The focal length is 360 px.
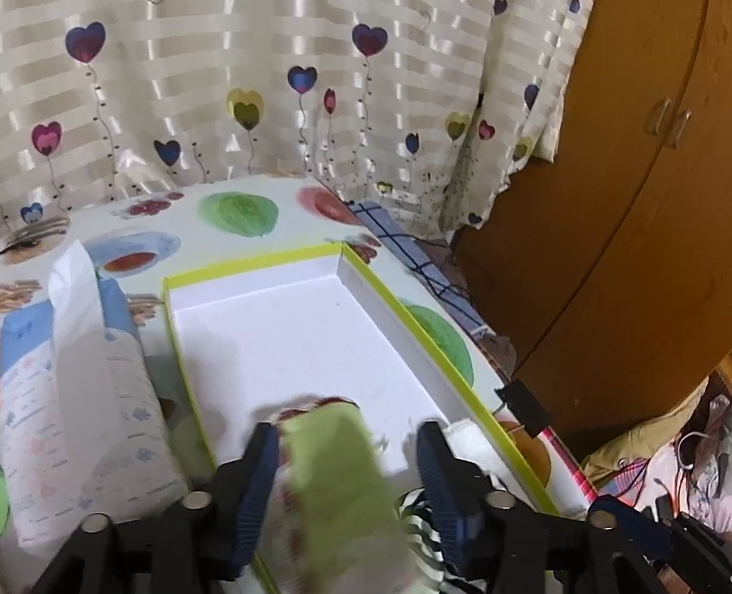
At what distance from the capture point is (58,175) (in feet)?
1.12

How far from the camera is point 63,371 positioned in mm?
107

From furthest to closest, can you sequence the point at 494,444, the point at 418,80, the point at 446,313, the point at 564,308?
the point at 564,308
the point at 418,80
the point at 446,313
the point at 494,444

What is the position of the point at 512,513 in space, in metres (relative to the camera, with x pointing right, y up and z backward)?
(0.036, -0.049, -0.068)

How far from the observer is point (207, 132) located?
1.568 ft

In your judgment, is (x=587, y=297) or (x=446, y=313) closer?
(x=446, y=313)

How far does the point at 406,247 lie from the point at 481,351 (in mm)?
425

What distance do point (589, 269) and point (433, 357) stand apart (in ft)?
2.39

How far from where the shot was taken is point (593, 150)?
666mm

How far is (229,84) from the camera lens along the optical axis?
45.2 centimetres

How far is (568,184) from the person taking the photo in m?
0.74

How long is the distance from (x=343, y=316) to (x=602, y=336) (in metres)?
0.77

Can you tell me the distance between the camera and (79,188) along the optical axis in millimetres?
381

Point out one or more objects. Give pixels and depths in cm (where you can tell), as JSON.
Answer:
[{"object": "black-and-white striped cloth", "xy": [431, 553], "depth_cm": 13.1}, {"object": "tissue pack", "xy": [74, 408], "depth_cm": 9.9}, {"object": "wooden wardrobe", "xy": [665, 176]}]

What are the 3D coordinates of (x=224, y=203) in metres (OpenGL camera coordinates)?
(-0.157, 0.109, -0.373)

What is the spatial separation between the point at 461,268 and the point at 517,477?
0.93 metres

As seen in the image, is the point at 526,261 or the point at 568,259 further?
the point at 526,261

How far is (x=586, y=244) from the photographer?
2.436 ft
